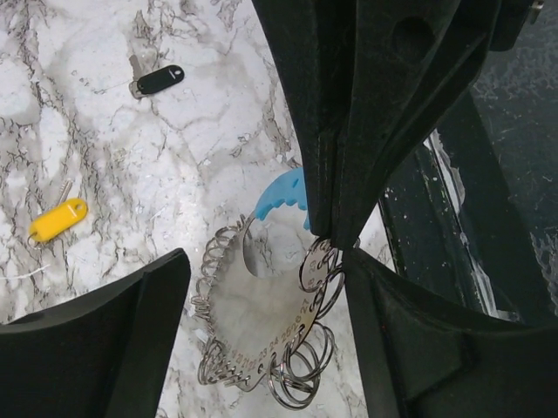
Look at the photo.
**Question:** If the marble were pushed toward the left edge of the photo, would it get horizontally farther from the small yellow key at (x=53, y=222)? Format: JSON
**Answer:** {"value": "no"}

**Question:** If each half of the frame held a separate inventory, which half's inventory, right or left, would contain the marble? Format: JSON
**Answer:** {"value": "left"}

